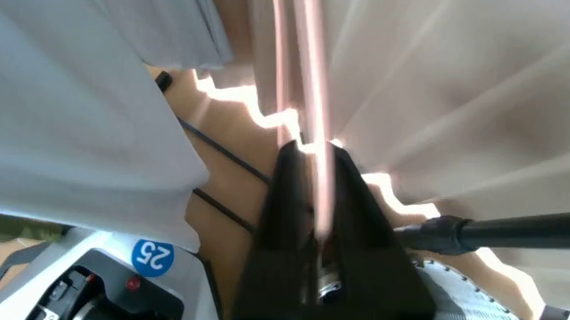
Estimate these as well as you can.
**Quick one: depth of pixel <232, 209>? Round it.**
About 41 inches from the camera.

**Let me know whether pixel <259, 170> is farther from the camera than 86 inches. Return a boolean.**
False

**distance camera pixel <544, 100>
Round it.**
Roughly 18 inches.

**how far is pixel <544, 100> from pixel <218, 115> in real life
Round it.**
It comes to 34 inches.

